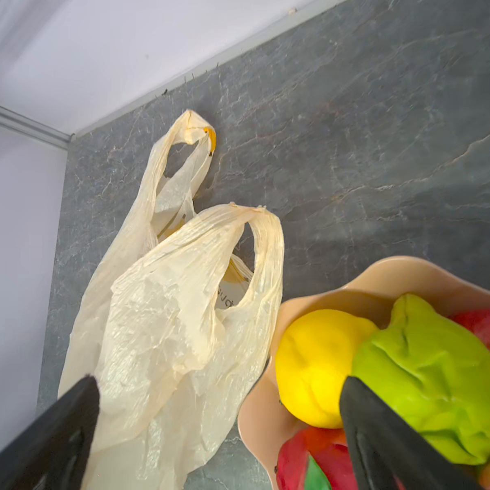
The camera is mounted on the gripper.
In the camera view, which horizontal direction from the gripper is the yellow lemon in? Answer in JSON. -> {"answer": "right"}
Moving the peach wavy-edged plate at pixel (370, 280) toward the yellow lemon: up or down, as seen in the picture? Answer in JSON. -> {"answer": "down"}
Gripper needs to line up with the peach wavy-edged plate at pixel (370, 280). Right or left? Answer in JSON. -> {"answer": "right"}
